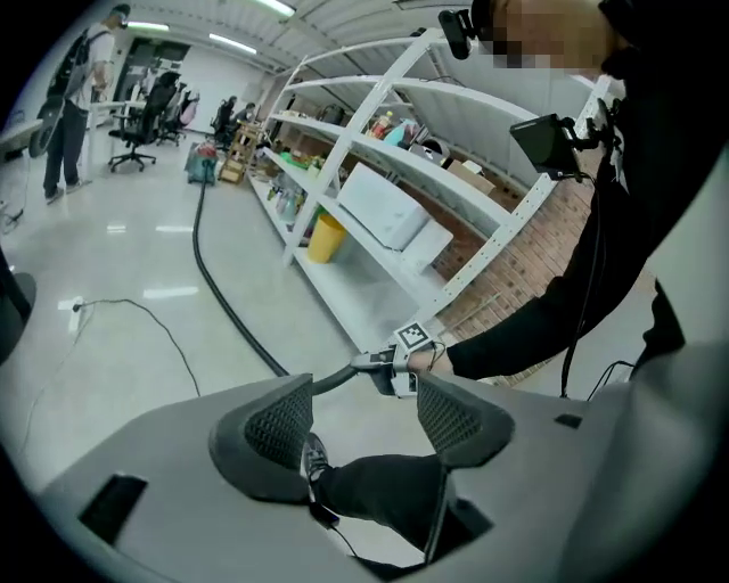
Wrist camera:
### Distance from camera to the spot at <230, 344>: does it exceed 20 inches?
yes

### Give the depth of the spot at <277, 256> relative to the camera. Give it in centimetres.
around 134.4 centimetres

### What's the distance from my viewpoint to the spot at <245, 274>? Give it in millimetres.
around 1048 millimetres

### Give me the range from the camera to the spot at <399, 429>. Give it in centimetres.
around 85.7 centimetres

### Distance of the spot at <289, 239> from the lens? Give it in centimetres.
around 124.7 centimetres

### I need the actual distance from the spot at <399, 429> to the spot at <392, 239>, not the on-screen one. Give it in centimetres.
around 108.2 centimetres

